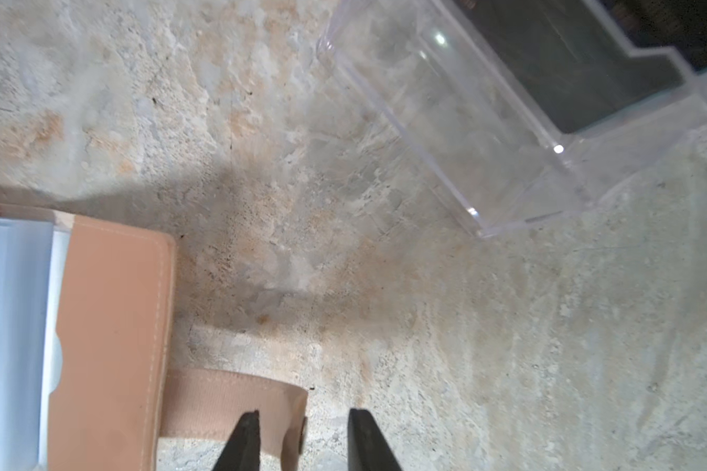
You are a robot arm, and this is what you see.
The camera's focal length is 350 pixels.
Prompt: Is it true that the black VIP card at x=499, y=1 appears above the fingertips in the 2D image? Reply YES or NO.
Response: YES

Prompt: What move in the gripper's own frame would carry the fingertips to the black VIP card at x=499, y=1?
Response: 2.5 in right, then 3.9 in up, then 3.0 in forward

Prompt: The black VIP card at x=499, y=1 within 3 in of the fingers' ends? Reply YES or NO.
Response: NO

